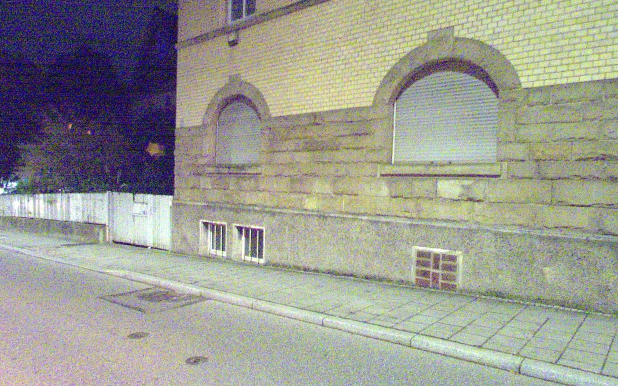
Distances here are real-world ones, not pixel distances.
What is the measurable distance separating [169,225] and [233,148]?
293 centimetres

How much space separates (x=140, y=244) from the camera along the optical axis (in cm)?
1204

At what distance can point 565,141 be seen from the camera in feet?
17.7

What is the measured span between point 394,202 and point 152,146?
18986 millimetres

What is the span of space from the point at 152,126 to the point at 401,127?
19.9m

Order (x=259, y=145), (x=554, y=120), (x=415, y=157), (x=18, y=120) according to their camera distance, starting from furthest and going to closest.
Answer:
(x=18, y=120)
(x=259, y=145)
(x=415, y=157)
(x=554, y=120)

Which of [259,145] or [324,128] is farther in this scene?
[259,145]

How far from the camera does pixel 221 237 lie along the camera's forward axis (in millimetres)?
10417

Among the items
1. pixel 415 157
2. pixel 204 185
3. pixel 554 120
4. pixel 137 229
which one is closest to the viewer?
pixel 554 120

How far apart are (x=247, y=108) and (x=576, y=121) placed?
20.4ft

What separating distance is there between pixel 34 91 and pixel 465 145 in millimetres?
30946

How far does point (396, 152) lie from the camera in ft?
23.4

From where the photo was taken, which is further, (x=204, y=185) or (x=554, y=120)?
(x=204, y=185)

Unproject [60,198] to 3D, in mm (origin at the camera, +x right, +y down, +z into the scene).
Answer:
(-8890, 203, 15538)

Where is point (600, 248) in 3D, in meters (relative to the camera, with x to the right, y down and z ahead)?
(3.34, 0.62, 5.10)

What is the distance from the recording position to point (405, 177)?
678 centimetres

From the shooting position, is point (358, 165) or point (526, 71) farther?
point (358, 165)

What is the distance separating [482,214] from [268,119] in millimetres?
4467

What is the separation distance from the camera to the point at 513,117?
5802mm

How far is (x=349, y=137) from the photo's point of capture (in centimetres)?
745

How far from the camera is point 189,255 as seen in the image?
33.9 ft

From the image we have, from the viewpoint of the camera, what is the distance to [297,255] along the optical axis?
8.18 meters

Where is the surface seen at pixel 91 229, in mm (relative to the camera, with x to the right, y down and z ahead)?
(-6815, 1112, 13622)
